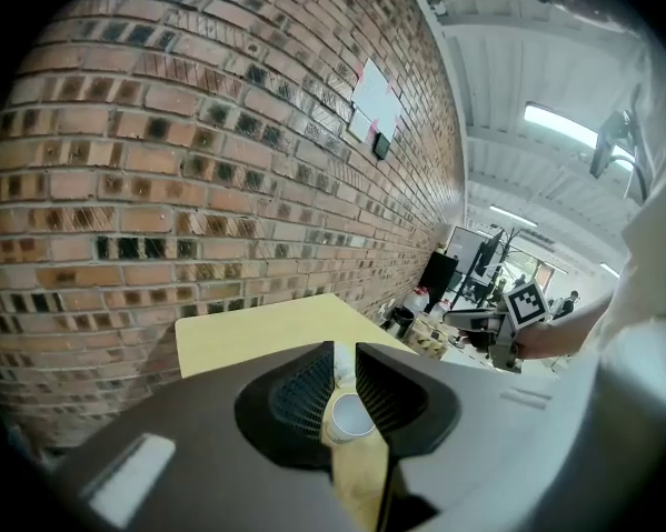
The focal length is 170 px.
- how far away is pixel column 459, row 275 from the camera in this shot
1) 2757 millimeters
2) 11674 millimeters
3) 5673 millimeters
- 1)
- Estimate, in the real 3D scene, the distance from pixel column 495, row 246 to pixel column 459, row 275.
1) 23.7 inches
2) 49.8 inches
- 2)
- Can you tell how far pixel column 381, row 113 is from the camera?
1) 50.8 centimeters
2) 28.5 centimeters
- 1)
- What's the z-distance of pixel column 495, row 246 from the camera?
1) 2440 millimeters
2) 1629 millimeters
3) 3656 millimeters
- 2)
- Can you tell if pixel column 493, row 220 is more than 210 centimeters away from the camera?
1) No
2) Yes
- 2)
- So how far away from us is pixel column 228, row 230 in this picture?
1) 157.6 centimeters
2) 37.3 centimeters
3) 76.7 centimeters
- 2)
